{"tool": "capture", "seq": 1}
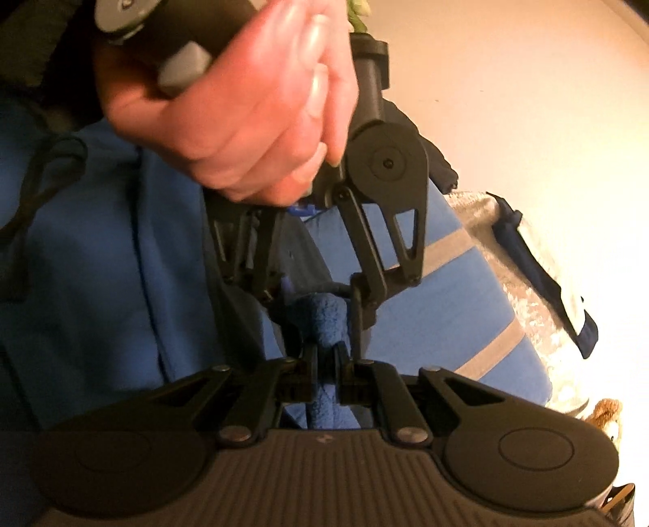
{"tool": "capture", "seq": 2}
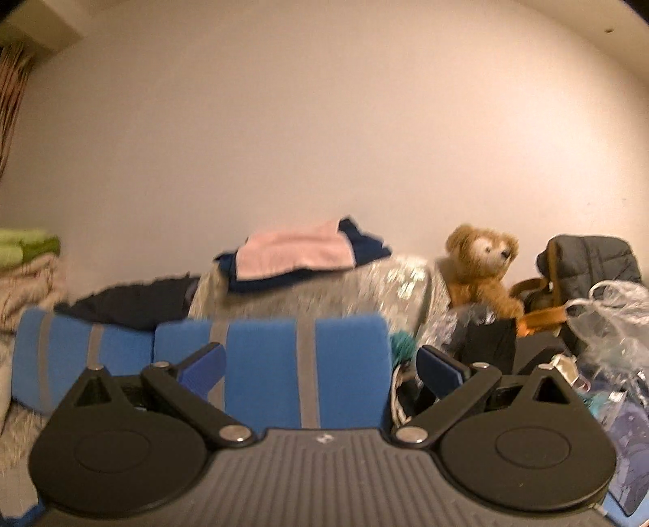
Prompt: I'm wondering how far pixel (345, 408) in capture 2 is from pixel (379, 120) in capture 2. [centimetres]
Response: 88.7

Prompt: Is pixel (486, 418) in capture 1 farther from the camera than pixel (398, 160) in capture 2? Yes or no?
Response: No

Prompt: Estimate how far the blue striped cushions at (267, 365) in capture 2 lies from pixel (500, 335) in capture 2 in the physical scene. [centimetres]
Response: 53.0

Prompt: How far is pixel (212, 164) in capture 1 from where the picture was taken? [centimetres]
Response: 8.2

